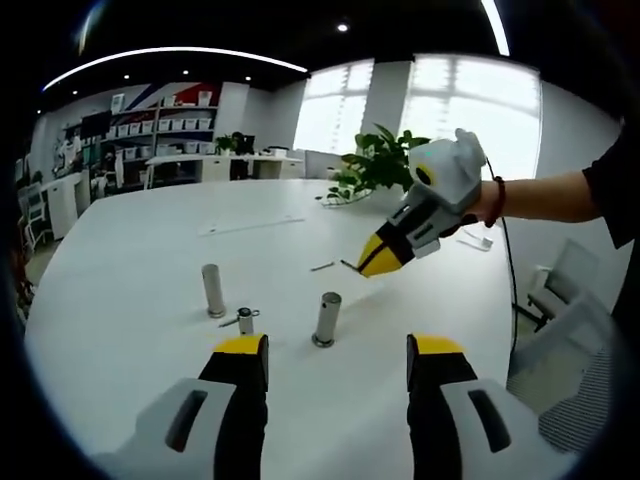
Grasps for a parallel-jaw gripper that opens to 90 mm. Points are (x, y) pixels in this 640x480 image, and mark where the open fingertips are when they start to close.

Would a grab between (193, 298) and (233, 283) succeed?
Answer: Yes

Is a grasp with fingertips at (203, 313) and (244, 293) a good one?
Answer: No

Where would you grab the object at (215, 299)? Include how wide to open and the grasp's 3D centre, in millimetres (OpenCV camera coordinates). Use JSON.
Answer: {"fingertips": [[196, 292], [230, 287]], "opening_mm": 43, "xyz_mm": [-138, 54, 213]}

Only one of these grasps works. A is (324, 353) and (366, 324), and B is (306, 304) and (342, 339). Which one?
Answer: B

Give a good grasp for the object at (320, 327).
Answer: [[307, 314], [345, 323]]

